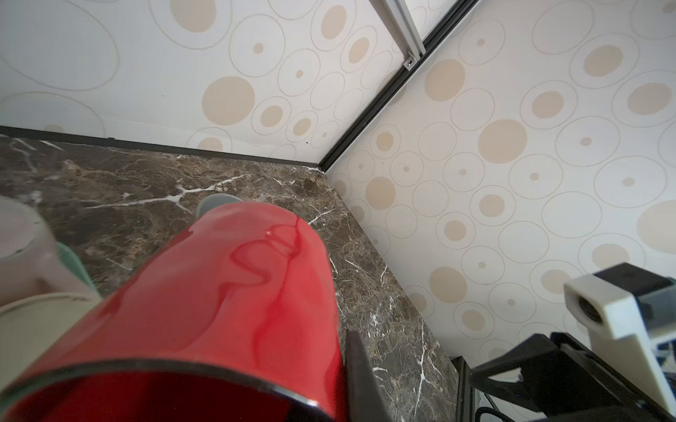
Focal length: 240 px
Operator: pixel (374, 127) further from lens than pixel (340, 103)
True or false?
Robot: True
Operator: In three-dimensional space, how far apart are pixel (213, 96) and pixel (412, 218)? Roughly is fine.
Robot: 606 millimeters
Operator: How far is pixel (323, 151) away from pixel (120, 20)? Roughly is fine.
Robot: 580 millimeters
Operator: What's the camera's distance to pixel (412, 218)? Roughly is fine.
Robot: 752 millimeters
Operator: ok so pixel (120, 20) and pixel (213, 96), which one is further away from the camera in this shot
Robot: Pixel (213, 96)
Operator: depth of pixel (538, 376)
Roughly is fine.
Robot: 215 millimeters
